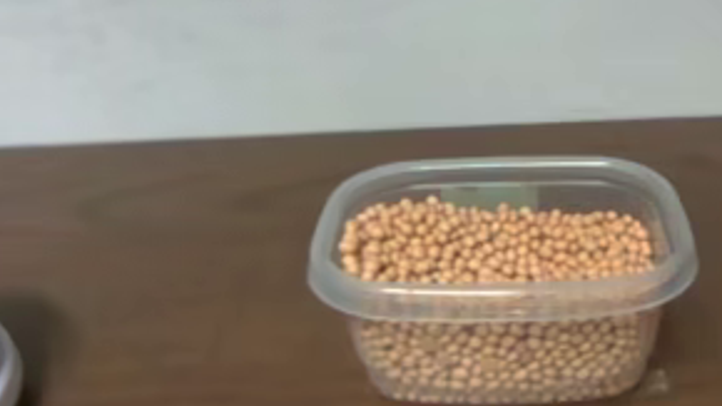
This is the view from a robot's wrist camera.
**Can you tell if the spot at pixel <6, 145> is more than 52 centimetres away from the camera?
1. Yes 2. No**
1. Yes

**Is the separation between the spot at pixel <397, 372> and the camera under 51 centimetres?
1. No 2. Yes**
2. Yes

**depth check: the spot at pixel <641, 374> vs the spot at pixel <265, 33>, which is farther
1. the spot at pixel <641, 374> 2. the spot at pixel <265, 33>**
2. the spot at pixel <265, 33>

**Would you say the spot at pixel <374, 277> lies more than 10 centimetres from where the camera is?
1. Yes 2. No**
1. Yes

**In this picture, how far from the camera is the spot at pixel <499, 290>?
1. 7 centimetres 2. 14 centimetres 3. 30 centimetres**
3. 30 centimetres

